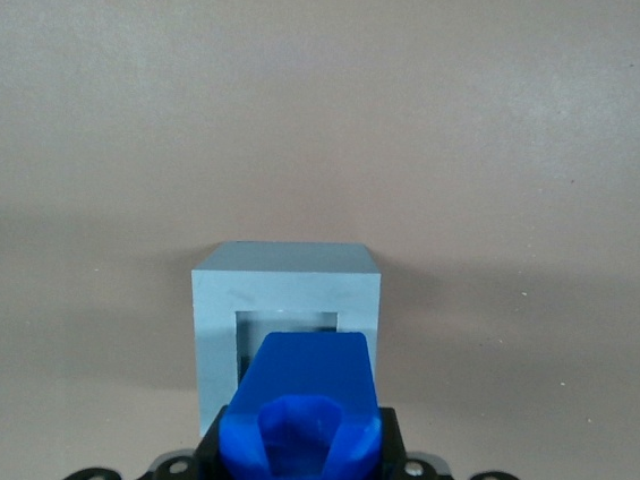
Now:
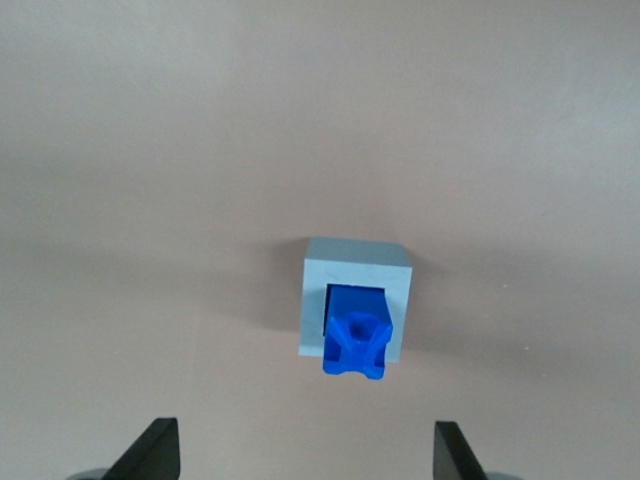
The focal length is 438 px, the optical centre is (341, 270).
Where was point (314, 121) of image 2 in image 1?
[208, 56]
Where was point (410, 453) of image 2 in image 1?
out of view
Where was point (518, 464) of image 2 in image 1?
out of view
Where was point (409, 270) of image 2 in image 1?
[375, 278]
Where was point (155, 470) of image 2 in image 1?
on the gripper
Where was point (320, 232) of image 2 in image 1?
[235, 233]
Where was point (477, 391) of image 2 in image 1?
[489, 448]
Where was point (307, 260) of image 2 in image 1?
[199, 273]
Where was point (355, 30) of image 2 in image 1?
out of view
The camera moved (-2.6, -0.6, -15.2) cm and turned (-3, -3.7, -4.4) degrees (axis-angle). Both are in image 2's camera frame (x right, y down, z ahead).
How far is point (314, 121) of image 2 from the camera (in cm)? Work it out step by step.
In image 1: (208, 56)
Lens distortion: small
With the camera's turn undone = (208, 56) rotated by (3, 3.7, 4.4) degrees = (253, 22)
Parallax in y = 22 - 121 = -99 px
Pixels from centre = 22 - 270 = -248 px
Depth = (focal length * move down - pixels from centre * move ahead) / parallax = (438 * (-0.6) - (-248) * (-15.2)) / (-99) = (-262.8 - 3769.6) / (-99) = -4032.4 / (-99) = 40.7 cm
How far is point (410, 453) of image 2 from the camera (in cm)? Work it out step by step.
In image 1: out of view, so can't triangulate
Estimated depth: about 51.6 cm
